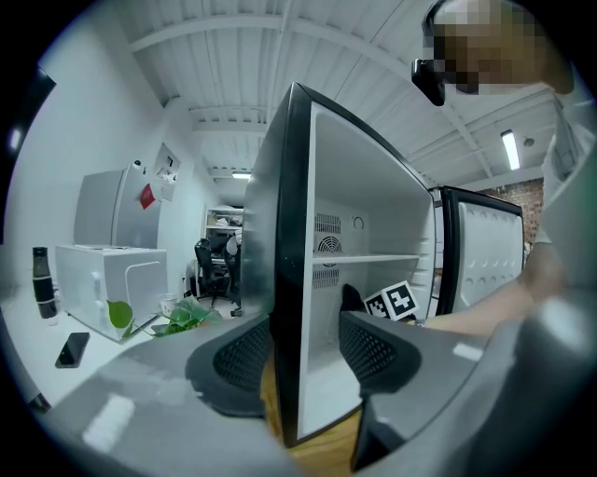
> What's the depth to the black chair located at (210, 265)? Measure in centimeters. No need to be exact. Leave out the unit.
216
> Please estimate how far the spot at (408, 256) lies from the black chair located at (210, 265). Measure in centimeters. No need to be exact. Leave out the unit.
268
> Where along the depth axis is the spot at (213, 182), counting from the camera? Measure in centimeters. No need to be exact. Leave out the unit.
325
